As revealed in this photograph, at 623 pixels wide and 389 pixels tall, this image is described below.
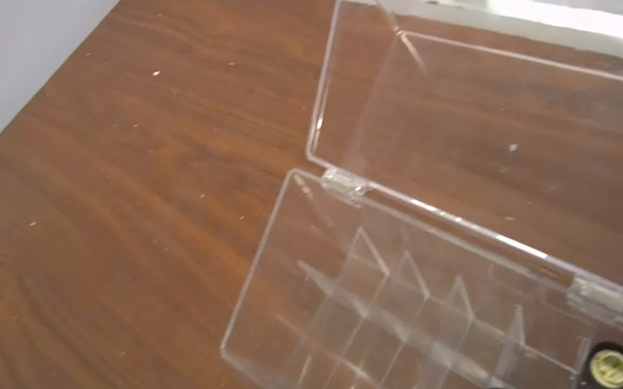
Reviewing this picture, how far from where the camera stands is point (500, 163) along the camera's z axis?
316mm

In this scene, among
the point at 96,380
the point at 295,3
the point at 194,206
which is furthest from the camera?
the point at 295,3

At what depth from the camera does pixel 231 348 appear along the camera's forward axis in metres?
0.328

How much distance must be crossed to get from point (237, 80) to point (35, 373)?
28.4 cm

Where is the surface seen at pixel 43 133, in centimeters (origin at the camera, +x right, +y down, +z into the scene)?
(-29.7, -6.4, 54.8)

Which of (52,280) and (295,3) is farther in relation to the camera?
(295,3)

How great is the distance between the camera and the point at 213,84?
478mm

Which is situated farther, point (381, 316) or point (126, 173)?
point (126, 173)

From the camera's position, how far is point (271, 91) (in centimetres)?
44.1

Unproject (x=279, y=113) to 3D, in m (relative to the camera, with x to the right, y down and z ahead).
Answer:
(-0.026, -0.068, 0.424)

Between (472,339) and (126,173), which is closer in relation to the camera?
(472,339)

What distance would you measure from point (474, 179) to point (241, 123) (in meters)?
0.214

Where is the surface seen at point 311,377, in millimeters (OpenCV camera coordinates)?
(1, 105, 296)

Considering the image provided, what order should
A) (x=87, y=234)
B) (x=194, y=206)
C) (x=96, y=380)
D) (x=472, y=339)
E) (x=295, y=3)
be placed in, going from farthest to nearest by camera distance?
(x=295, y=3)
(x=87, y=234)
(x=194, y=206)
(x=96, y=380)
(x=472, y=339)

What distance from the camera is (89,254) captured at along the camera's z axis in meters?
0.424

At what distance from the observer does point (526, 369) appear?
24.9 cm

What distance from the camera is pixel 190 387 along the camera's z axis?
326 millimetres

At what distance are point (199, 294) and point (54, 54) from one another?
0.422 metres

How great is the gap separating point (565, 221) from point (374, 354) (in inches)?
5.38

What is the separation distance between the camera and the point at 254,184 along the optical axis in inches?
15.52

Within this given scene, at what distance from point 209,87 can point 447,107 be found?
9.42 inches

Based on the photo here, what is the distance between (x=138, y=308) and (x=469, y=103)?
0.290 metres

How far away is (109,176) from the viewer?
46.7cm
